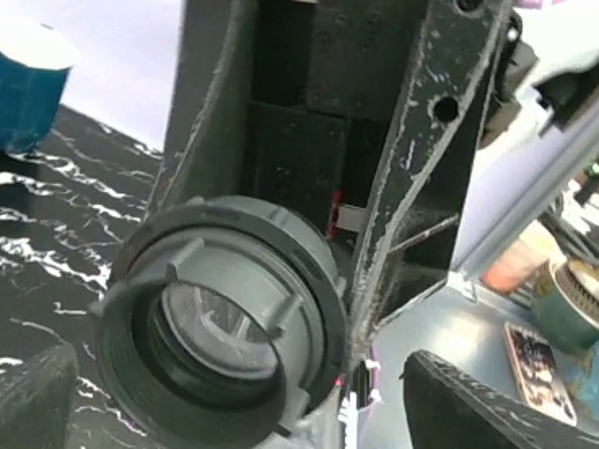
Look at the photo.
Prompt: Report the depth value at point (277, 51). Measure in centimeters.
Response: 23.3

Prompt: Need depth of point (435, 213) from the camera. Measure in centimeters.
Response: 21.7

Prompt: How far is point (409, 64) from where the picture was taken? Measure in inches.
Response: 8.1

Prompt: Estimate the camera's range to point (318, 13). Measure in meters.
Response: 0.220

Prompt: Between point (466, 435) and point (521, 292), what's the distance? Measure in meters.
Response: 0.855

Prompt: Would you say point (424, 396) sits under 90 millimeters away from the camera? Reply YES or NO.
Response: NO.

